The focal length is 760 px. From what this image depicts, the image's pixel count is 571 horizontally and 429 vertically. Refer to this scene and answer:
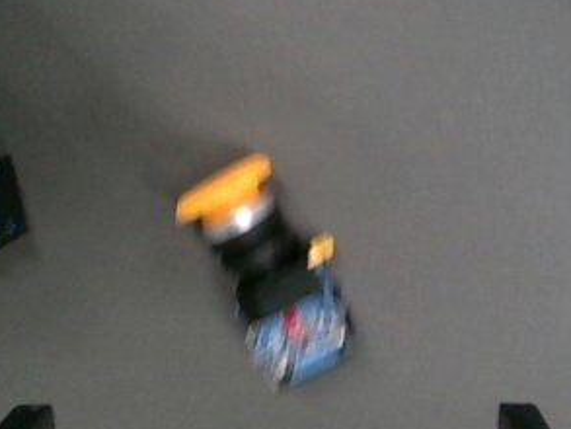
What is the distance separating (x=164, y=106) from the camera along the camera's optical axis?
0.295m

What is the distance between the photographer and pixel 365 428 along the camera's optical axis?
312 millimetres

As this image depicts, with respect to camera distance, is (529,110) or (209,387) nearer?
(529,110)

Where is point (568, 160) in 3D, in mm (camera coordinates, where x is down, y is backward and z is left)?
(-21, -287, -110)

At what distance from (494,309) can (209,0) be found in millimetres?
164

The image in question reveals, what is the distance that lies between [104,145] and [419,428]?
17.0cm

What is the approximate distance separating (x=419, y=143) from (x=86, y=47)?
0.442 ft

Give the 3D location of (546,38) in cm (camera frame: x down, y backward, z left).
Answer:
(-6.7, -28.0, -10.0)

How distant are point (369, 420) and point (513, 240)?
93 millimetres

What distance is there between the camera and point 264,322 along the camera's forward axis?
0.907 feet

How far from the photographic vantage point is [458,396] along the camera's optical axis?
307 millimetres

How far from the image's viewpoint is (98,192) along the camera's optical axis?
0.303 metres

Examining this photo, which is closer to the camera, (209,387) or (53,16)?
(53,16)

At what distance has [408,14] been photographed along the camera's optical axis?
28.2 cm

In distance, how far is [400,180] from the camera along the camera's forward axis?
0.293 metres

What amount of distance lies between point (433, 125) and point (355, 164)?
0.110ft

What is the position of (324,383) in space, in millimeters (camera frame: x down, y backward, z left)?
(68, -310, -16)

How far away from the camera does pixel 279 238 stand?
275 mm

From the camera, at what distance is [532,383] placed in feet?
0.996

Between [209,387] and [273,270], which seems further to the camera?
[209,387]

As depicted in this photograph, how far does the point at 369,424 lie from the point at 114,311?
4.46 inches
